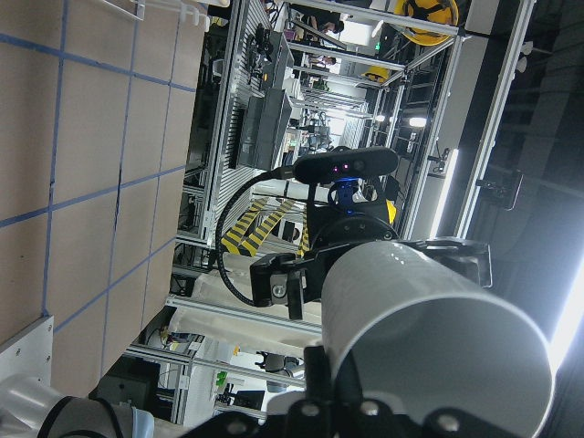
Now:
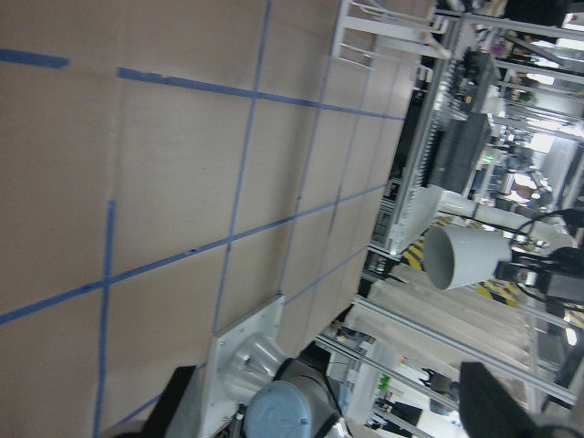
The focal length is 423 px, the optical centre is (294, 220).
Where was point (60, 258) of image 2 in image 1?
out of view
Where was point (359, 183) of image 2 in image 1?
[150, 164]
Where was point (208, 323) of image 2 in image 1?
out of view
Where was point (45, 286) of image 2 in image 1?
out of view
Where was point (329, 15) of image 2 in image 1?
out of view
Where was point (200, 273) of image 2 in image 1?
out of view
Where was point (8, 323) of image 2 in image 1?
out of view
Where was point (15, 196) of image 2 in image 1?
out of view
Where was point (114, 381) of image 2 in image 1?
out of view
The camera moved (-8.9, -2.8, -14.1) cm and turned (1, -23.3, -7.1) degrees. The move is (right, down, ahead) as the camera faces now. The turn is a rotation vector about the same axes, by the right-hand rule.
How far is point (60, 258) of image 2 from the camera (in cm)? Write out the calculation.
In image 1: out of view, so can't triangulate
Estimated depth ≈ 43.4 cm
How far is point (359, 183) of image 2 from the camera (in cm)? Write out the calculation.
In image 1: (150, 164)
Lens distortion: small
Corrected for the turn = (150, 164) rotated by (-1, 23.3, 7.1) degrees = (334, 168)
Shift in x = 334 - 359 = -25 px
Pixels from centre = 334 - 294 = 40 px
Depth = (focal length × move right - pixels from centre × move ahead) / shift = (423 × (-8.9) - 40 × (-14.1)) / (-25) = (-3764.7 - (-564)) / (-25) = -3200.7 / (-25) = 128.0 cm
